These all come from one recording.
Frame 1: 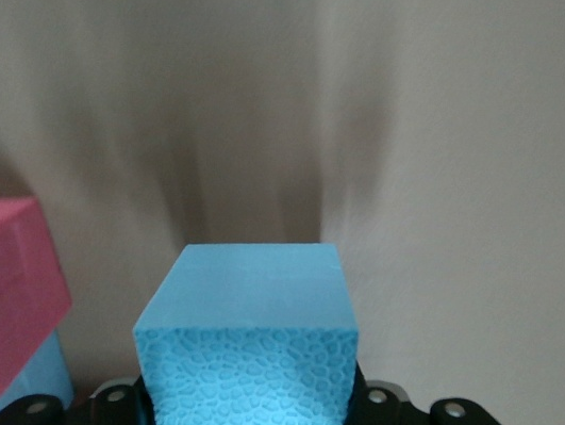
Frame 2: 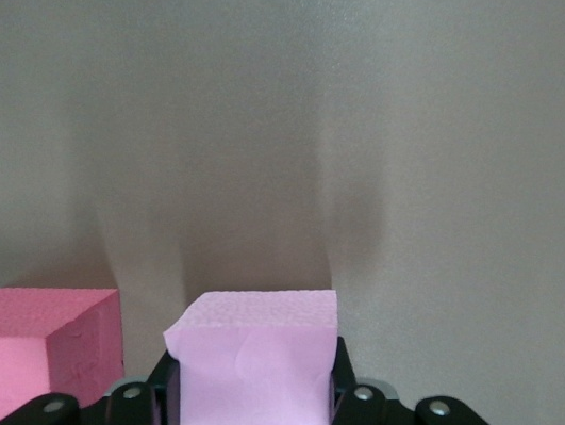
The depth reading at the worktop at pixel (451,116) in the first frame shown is 0.17 m.
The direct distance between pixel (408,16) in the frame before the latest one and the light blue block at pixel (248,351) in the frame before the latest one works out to 0.13 m.
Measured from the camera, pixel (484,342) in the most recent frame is 0.19 m away.
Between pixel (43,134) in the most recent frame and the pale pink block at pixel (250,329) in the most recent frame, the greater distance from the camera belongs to pixel (43,134) in the most recent frame.
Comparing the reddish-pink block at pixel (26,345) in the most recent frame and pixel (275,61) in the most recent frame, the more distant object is pixel (275,61) in the most recent frame.
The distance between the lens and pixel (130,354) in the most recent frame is 0.20 m.
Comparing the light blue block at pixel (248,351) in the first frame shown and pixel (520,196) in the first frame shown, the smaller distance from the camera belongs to the light blue block at pixel (248,351) in the first frame shown.
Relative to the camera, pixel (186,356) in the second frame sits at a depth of 0.14 m.
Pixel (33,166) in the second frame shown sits 0.19 m from the camera.
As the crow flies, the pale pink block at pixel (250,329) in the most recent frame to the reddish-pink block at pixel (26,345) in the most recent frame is 0.08 m.
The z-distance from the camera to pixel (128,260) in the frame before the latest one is 0.20 m.
